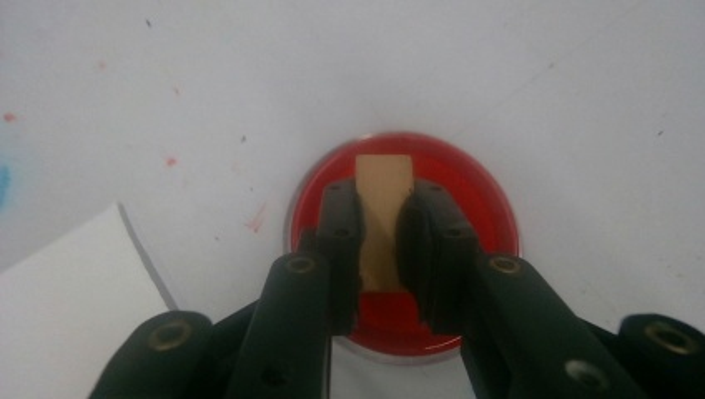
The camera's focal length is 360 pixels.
Please determine how far apart the surface at column 514, row 93 and the surface at column 419, row 193 are. [centimetres] -> 9.6
Please report the distance between the lens and the surface at column 514, row 93. [centimetres] -> 15.9
So how much further back is the surface at column 399, row 54 than the surface at column 29, row 230, then? [centimetres] -> 3.3
what is distance of the surface at column 361, row 187 to the camera
[centimetres] -> 9.8
